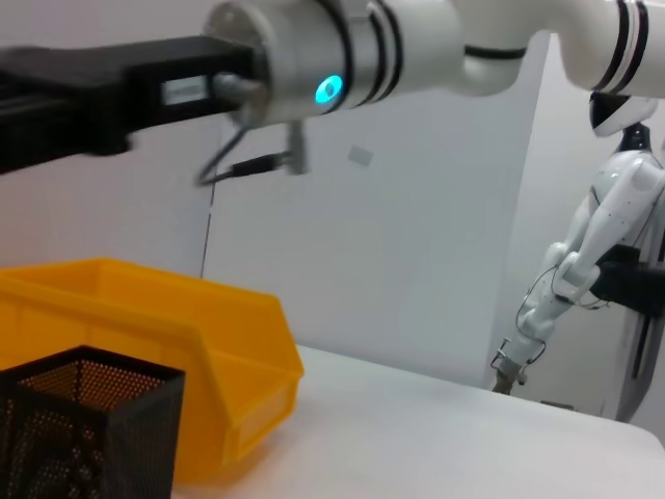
Find the depth of the yellow trash can seen at 156,342. (in centimeters) Tell me briefly. -> The yellow trash can seen at 156,342 sits 43.1 cm from the camera.
Using depth, how far is the yellow trash can seen at 156,342 from point 436,93 in centimeters? Tell me briefly. -> The 3D distance between the yellow trash can seen at 156,342 and point 436,93 comes to 50.9 cm.
Looking at this photo, what's the depth of point 220,304 in centimeters? Tell me briefly. -> The range from the camera to point 220,304 is 55.1 cm.
What is the depth value of point 558,458 in centimeters? Tell me briefly. -> Measured from the camera, point 558,458 is 60.1 cm away.
I want to know how far point 103,211 is from the camera. (in centimeters) Tell me briefly. -> Along the camera's viewing axis, point 103,211 is 65.8 cm out.
